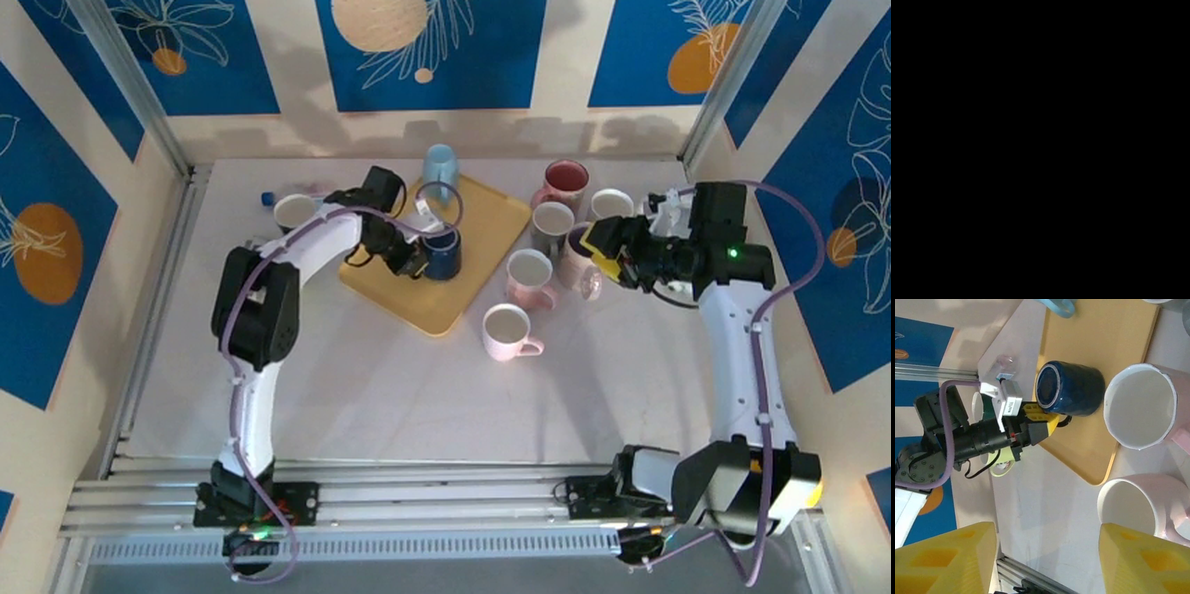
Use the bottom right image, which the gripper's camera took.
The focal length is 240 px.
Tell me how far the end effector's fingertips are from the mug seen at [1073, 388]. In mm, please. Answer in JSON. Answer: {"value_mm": 307}
